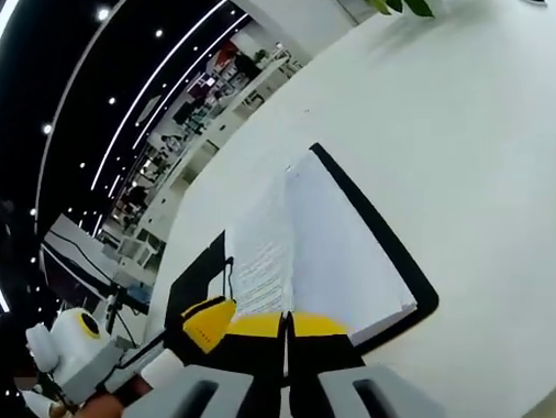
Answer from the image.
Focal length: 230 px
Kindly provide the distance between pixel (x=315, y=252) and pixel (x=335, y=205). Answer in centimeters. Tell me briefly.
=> Best guess: 6.0 cm.
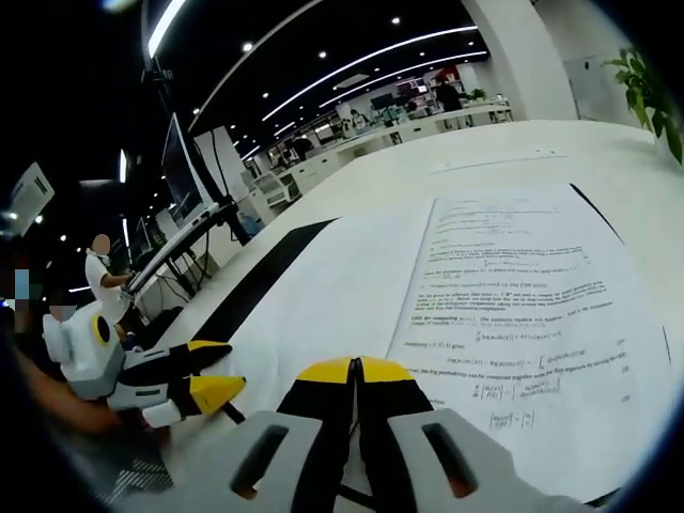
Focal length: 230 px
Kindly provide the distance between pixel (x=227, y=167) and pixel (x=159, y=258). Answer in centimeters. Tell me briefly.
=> Best guess: 459.3 cm.
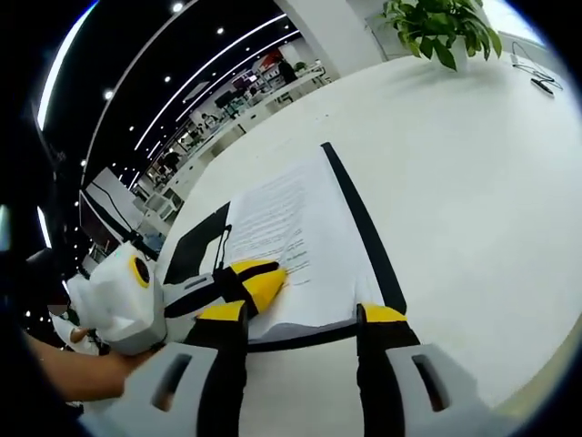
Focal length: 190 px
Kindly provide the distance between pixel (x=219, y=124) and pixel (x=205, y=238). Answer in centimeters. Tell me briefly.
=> Best guess: 579.3 cm.
